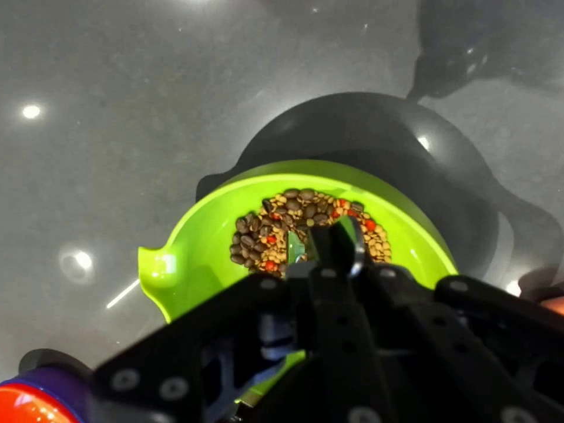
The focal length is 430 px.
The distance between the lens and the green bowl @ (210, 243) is 34 centimeters.
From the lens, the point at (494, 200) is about 29 centimeters away.
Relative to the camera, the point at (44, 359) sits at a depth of 50 centimeters.
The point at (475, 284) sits 12 centimeters from the camera.
